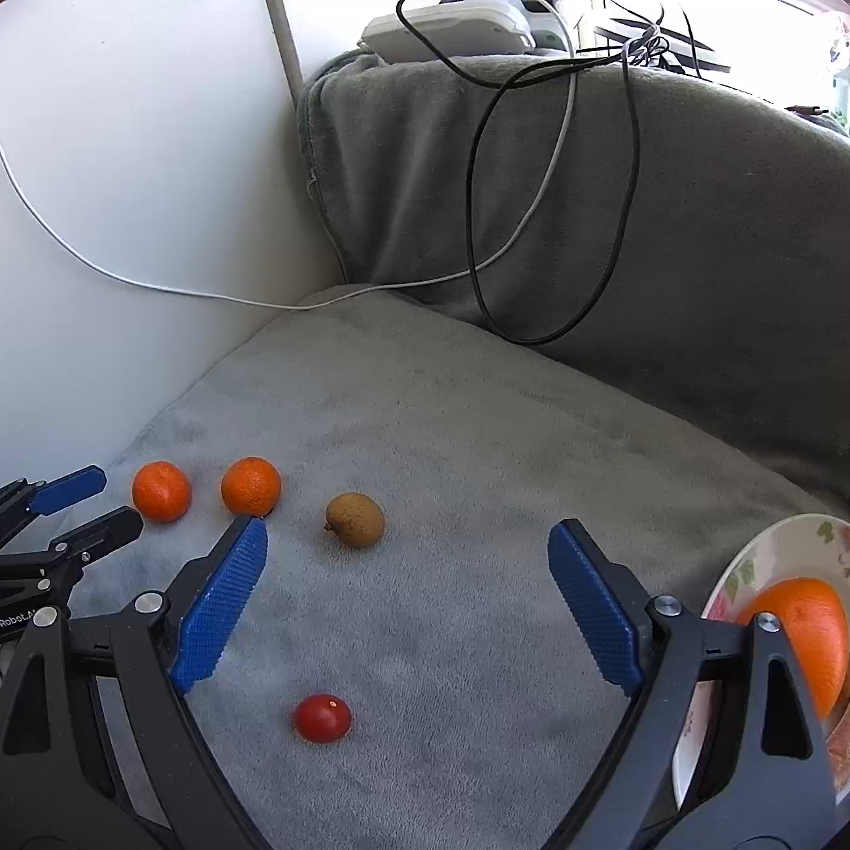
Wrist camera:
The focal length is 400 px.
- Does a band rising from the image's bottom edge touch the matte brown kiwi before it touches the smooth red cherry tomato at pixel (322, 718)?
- no
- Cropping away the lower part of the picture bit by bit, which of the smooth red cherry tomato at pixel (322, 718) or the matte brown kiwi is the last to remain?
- the matte brown kiwi
